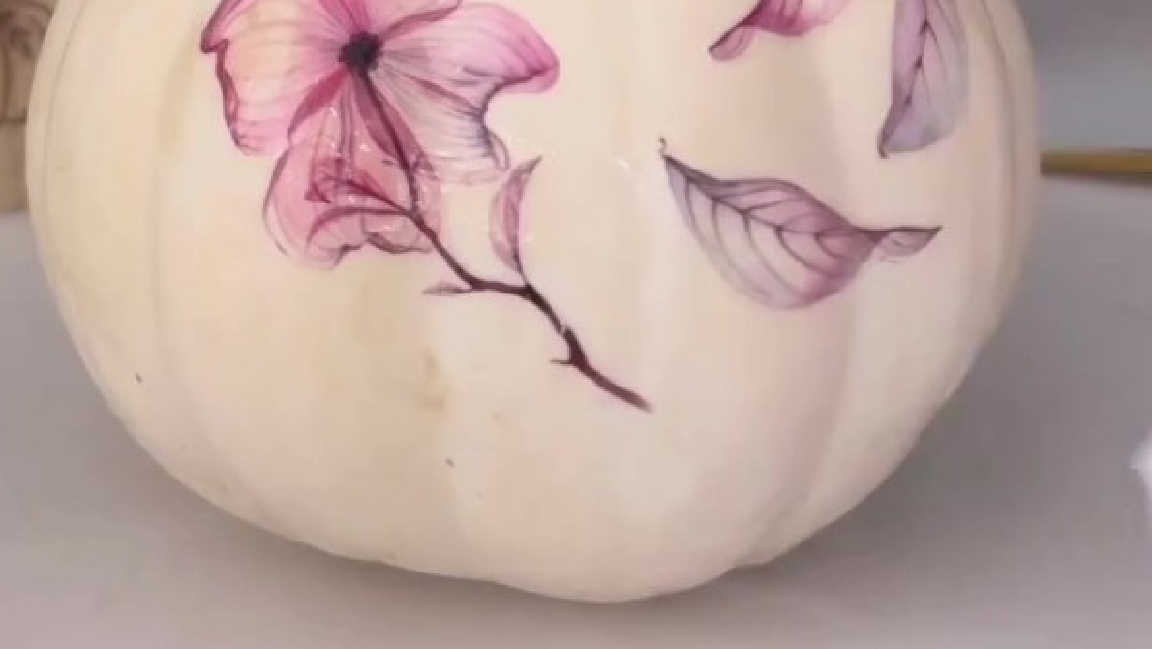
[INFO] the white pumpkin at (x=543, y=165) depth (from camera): 271 millimeters.
